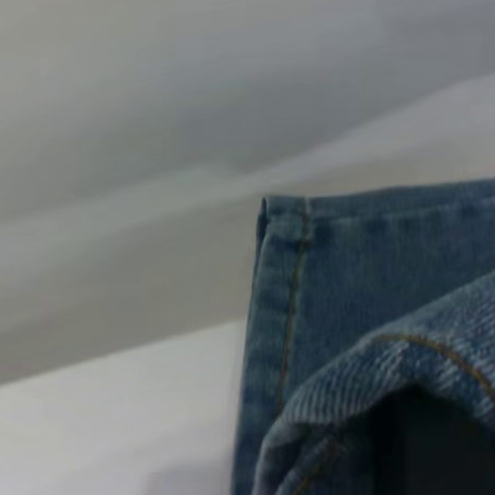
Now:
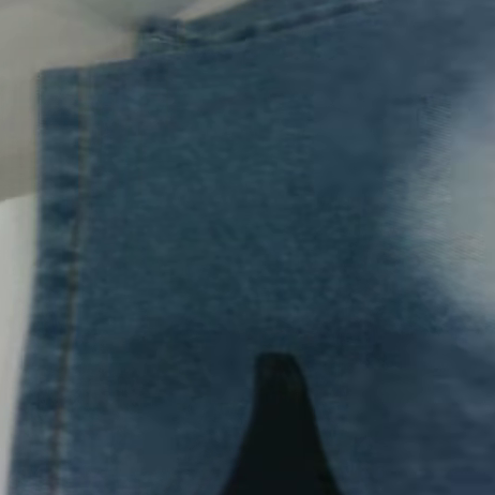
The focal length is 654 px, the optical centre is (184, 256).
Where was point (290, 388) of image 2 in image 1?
on the gripper
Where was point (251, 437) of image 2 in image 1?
on the gripper
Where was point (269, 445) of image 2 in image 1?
on the gripper
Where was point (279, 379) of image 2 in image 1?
on the gripper
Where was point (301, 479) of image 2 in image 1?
on the gripper
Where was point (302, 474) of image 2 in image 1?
on the gripper
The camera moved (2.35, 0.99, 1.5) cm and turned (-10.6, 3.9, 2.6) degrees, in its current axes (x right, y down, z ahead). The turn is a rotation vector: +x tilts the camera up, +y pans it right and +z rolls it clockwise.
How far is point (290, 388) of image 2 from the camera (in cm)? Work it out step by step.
Match in image 1: it moves with the camera, so can't triangulate
Estimated depth ≈ 11.2 cm
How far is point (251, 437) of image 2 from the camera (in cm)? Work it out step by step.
Match in image 1: it moves with the camera, so can't triangulate
Estimated depth ≈ 9.6 cm
